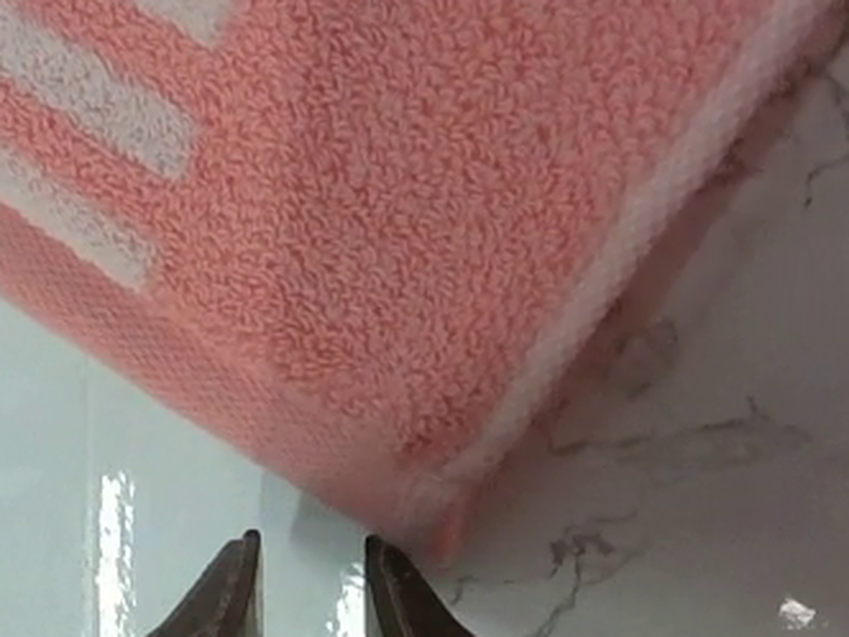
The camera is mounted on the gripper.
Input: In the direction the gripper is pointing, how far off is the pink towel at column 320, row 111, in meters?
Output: 0.025 meters
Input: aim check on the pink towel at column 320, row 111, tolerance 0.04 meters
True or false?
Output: false
